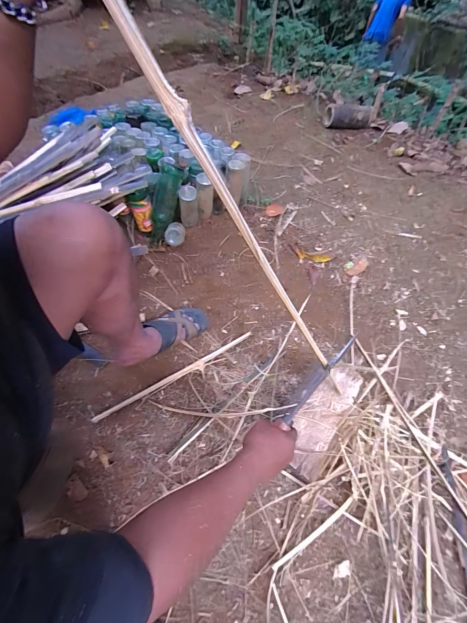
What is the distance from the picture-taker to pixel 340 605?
574 mm

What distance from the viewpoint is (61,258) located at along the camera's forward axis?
410 millimetres

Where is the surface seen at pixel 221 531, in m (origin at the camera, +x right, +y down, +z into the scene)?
(-0.015, 0.277, 0.358)

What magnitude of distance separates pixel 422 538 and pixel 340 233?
940 mm

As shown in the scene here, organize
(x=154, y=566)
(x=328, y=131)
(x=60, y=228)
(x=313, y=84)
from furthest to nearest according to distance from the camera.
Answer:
1. (x=313, y=84)
2. (x=328, y=131)
3. (x=60, y=228)
4. (x=154, y=566)

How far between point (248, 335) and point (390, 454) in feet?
1.52

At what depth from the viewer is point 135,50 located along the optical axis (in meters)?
0.24

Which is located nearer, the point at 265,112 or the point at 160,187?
the point at 160,187

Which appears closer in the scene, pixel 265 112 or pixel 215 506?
pixel 215 506

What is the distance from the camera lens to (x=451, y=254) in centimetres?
104.9

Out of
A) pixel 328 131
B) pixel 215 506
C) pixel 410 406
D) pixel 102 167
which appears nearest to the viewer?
pixel 215 506

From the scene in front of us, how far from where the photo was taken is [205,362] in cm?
81.3

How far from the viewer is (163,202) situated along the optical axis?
89.5 centimetres

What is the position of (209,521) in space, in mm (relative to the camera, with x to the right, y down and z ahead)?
(-29, 256, 346)

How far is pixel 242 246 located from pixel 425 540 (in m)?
0.92

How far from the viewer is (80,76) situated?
196.2 cm

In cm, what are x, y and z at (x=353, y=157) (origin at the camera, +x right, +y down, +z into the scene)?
(60.2, -77.6, 141.0)

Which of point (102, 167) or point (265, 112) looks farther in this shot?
point (265, 112)

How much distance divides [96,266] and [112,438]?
0.49 meters

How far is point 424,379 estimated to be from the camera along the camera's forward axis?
2.622 ft

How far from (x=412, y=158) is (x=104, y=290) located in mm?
1684

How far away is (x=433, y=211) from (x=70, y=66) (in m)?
2.58

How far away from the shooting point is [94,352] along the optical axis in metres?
0.81
